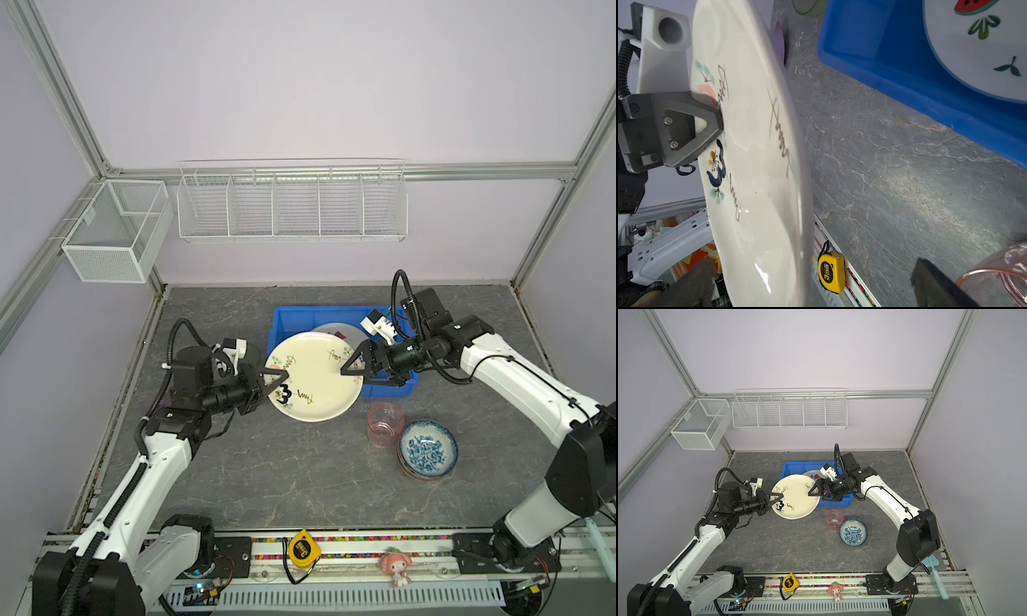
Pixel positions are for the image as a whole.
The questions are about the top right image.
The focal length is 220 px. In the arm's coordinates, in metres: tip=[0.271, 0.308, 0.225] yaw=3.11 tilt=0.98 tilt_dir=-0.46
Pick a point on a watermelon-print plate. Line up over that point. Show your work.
Watermelon-print plate: at (1021, 30)
Going straight down, the gripper lands at: (977, 186)
Gap right in the picture: about 0.030 m
Gap up in the picture: about 0.125 m
Picture right, in the arm's axes = (cos(yaw), sin(yaw)) = (cos(3.11), sin(3.11)) = (-1.000, 0.032)
Picture up, in the arm's axes = (-sin(yaw), cos(yaw)) = (-0.032, -1.000)
Move = gap right * picture right + gap up * picture up = 0.030 * (-1.000, 0.032) + 0.125 * (-0.032, -1.000) = (-0.034, -0.124) m
Goal = tip + move = (0.271, 0.308) + (-0.034, -0.124) = (0.237, 0.184) m
Distance to move = sqrt((-0.034)^2 + (-0.124)^2) = 0.129 m
Lined up before the move (within 0.02 m)? 0.129 >= 0.02, so no
